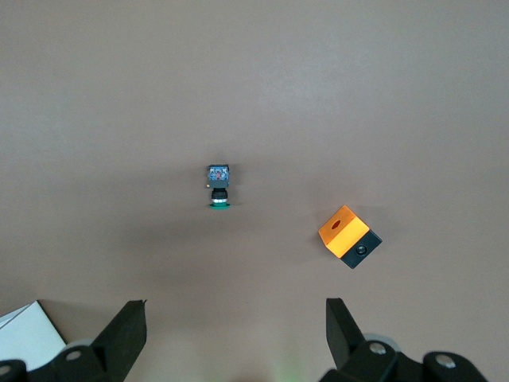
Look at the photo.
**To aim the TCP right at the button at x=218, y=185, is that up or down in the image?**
up

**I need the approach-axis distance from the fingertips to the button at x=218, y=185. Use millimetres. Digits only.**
385

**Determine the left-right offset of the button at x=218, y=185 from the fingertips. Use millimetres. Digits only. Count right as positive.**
-52

